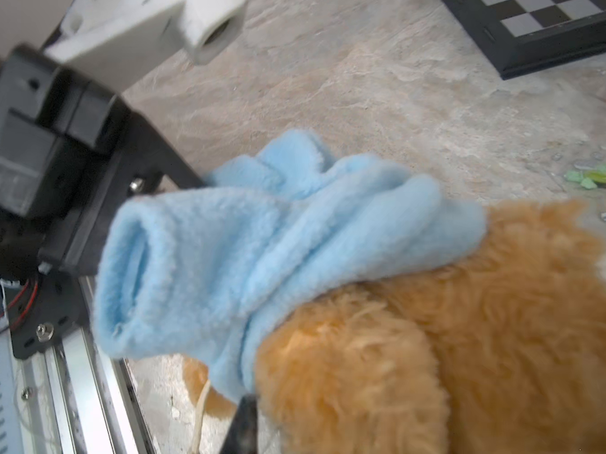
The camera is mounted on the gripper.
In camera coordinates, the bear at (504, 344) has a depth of 0.10 metres.
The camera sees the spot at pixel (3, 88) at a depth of 0.08 metres.
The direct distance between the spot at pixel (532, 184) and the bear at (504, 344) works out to 0.26 metres.
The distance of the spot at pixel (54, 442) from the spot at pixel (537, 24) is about 0.58 metres.
